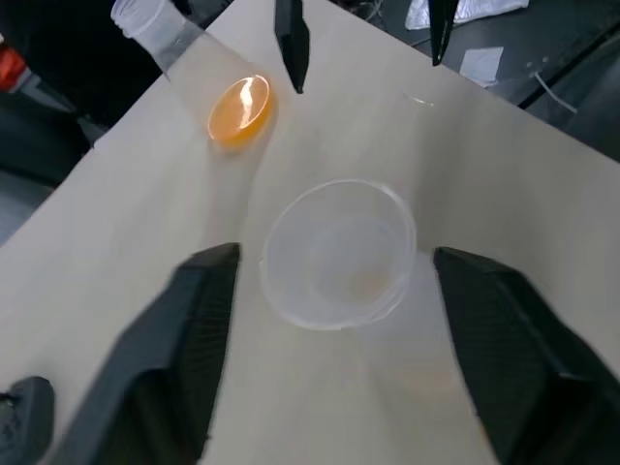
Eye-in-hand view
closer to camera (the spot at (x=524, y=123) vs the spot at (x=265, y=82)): the spot at (x=524, y=123)
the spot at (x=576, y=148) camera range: 10.2 inches
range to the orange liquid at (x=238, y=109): 18.1 inches
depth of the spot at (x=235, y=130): 18.0 inches
